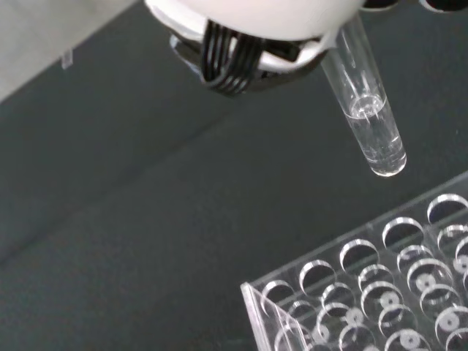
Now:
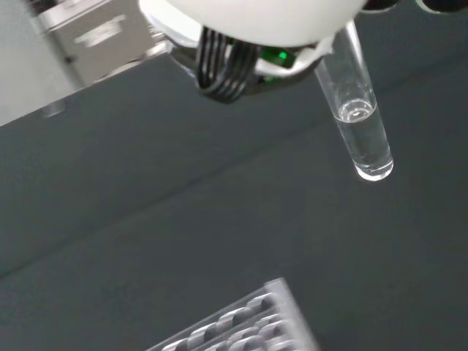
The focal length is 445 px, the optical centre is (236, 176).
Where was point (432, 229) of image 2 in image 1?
out of view
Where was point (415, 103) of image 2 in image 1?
out of view
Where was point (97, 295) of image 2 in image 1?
[327, 139]
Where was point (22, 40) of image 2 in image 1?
out of view
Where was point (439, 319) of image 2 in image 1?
out of view
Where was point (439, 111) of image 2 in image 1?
out of view
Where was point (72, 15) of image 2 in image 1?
out of view
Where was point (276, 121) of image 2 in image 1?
out of view
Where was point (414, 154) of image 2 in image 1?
out of view
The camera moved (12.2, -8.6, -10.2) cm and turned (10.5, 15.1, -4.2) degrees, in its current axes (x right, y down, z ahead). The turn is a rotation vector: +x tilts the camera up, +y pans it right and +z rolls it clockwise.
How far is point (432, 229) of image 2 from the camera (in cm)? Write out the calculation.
In image 1: out of view, so can't triangulate
Depth by eye: about 43.5 cm
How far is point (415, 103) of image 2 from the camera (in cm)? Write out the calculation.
In image 1: out of view, so can't triangulate
Depth by eye: about 55.7 cm
